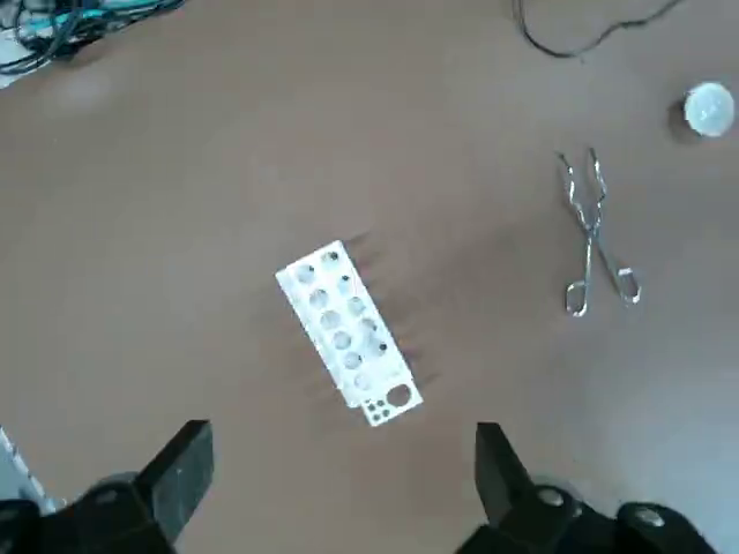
Euclidean the spot at pixel column 168, row 65–the white test-tube rack at column 348, row 335 ... 16.7 inches
depth to the spot at pixel column 433, row 94 ... 23.6 inches
